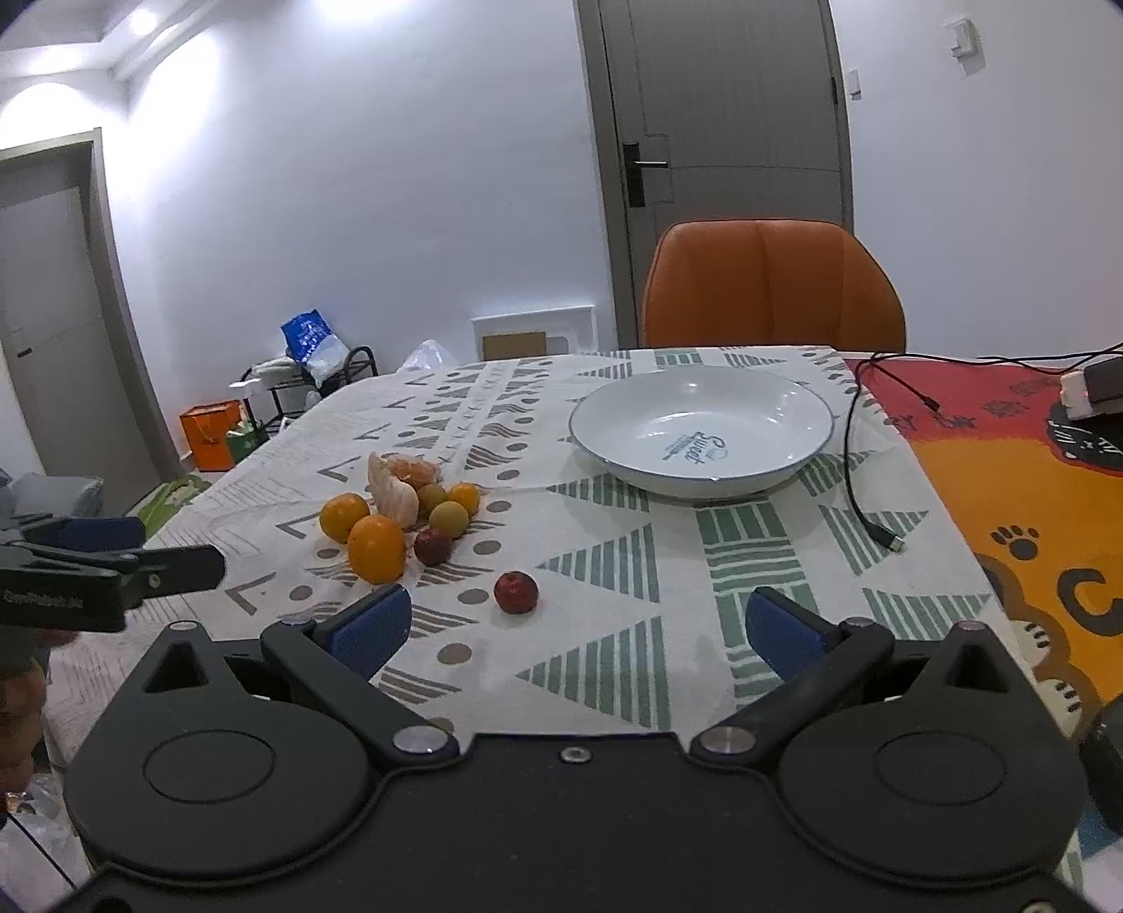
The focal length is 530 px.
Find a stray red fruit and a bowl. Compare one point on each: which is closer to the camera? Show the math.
Stray red fruit: pixel (516, 592), depth ≈ 28.2 cm
Bowl: pixel (702, 436), depth ≈ 43.6 cm
Compare the depths: 28.2 < 43.6
Answer: stray red fruit
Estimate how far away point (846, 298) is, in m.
0.808
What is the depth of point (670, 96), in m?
1.436
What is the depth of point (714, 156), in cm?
152.1
